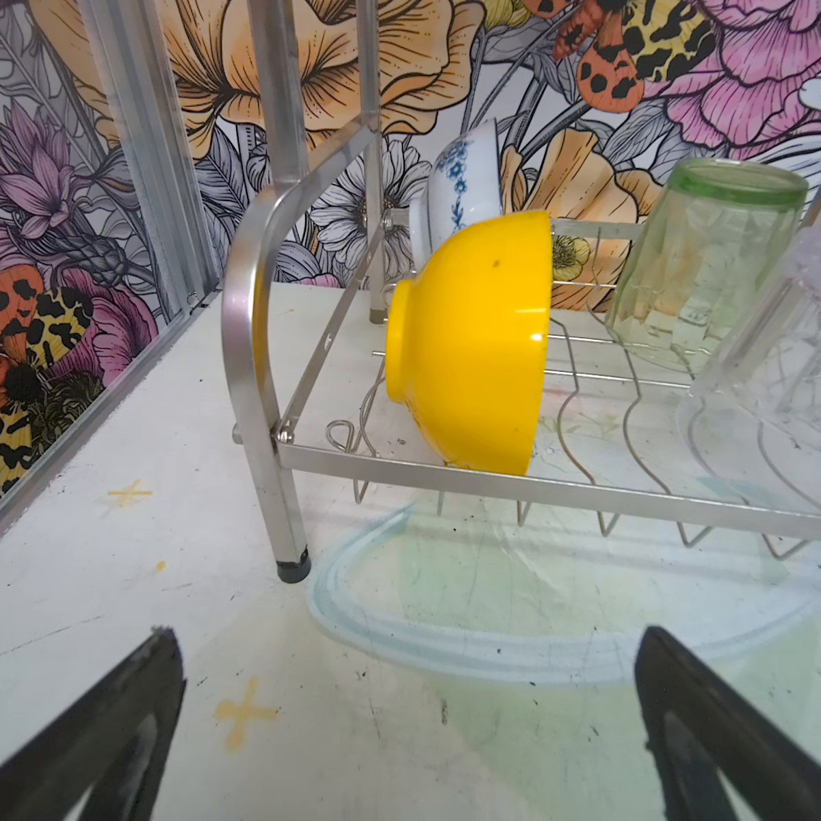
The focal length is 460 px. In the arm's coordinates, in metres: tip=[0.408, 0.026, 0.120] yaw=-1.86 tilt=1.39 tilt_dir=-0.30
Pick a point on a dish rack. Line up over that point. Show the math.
Dish rack: pixel (343, 460)
Spot straight below the gripper: (398, 819)
Error right in the image ≈ -0.023 m
Error up in the image ≈ 0.077 m
Image right, in the arm's axes = (cos(yaw), sin(yaw)) = (cos(-1.86), sin(-1.86)) = (-0.285, -0.958)
Image up, in the arm's axes = (-sin(yaw), cos(yaw)) = (0.958, -0.285)
Move = error right * image right + error up * image up = -0.023 * (-0.285, -0.958) + 0.077 * (0.958, -0.285) = (0.080, 0.000) m
New position = tip + move = (0.408, 0.026) + (0.080, 0.000) = (0.488, 0.026) m
Length of the move = sqrt(0.080^2 + 0.000^2) = 0.080 m
Lined up to begin with (within 0.02 m)? 0.080 >= 0.02, so no
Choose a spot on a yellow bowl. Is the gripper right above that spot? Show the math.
Yellow bowl: pixel (471, 315)
Spot straight below the gripper: (398, 819)
Error right in the image ≈ 0.022 m
Error up in the image ≈ 0.097 m
Image right, in the arm's axes = (cos(yaw), sin(yaw)) = (cos(-1.86), sin(-1.86)) = (-0.285, -0.958)
Image up, in the arm's axes = (-sin(yaw), cos(yaw)) = (0.958, -0.285)
Move = error right * image right + error up * image up = 0.022 * (-0.285, -0.958) + 0.097 * (0.958, -0.285) = (0.087, -0.049) m
New position = tip + move = (0.408, 0.026) + (0.087, -0.049) = (0.495, -0.023) m
Length of the move = sqrt(0.087^2 + (-0.049)^2) = 0.100 m
Lined up (within 0.02 m)? 0.100 >= 0.02, so no
